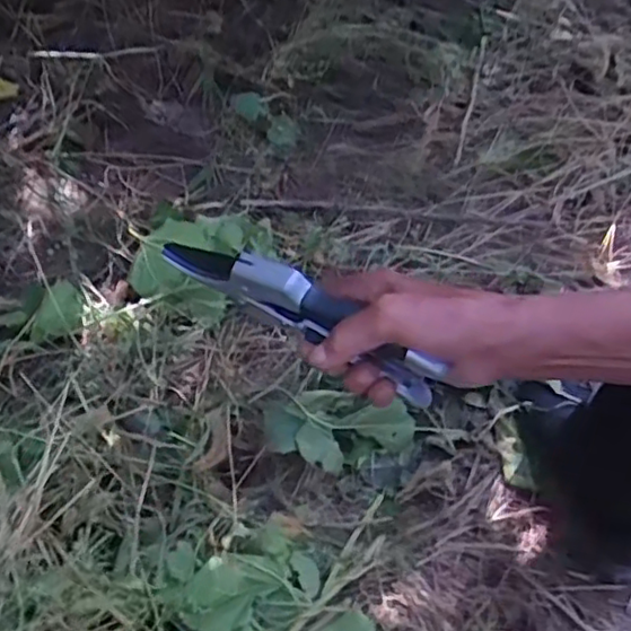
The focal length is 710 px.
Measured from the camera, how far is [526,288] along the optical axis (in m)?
0.992

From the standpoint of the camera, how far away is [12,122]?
1.237 meters

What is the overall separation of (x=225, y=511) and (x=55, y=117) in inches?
24.26

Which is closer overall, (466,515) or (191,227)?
(466,515)

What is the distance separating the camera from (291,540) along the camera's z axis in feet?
2.535

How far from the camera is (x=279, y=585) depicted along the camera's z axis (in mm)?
719

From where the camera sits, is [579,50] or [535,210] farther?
[579,50]

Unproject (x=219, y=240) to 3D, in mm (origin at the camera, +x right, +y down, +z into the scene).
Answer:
(-139, -108, 1021)

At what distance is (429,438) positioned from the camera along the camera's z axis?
34.01 inches

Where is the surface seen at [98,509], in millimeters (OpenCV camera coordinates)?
(-223, 200, 727)

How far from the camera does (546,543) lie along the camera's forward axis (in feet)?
2.667

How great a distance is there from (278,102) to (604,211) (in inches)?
20.87

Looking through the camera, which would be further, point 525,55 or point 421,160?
point 525,55

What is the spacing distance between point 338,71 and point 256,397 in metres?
0.657

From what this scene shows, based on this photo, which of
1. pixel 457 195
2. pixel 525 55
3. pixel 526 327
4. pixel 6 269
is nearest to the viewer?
pixel 526 327

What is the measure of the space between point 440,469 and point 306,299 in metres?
0.489

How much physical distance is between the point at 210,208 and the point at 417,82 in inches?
19.06

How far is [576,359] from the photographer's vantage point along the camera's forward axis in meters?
0.379

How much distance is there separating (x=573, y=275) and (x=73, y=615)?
781mm

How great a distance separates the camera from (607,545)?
734mm

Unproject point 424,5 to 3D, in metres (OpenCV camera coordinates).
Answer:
(0.220, -0.623, 1.417)

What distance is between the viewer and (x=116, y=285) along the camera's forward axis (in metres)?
1.013

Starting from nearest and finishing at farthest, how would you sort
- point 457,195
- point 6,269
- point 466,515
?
point 466,515, point 6,269, point 457,195
